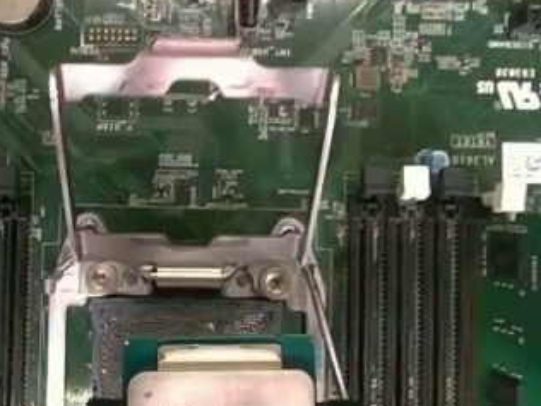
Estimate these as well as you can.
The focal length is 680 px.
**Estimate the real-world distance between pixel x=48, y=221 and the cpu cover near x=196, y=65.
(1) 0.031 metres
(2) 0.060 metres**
2

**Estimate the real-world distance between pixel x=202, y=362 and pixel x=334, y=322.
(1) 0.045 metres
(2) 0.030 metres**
1

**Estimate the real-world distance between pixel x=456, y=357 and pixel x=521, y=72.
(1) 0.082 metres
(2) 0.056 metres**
1

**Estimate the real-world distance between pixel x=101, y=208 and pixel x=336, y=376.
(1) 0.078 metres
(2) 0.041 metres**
1

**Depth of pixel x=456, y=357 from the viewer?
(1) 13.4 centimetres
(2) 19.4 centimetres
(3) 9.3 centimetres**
2

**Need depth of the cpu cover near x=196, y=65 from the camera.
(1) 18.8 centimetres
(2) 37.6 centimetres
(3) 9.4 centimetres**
1

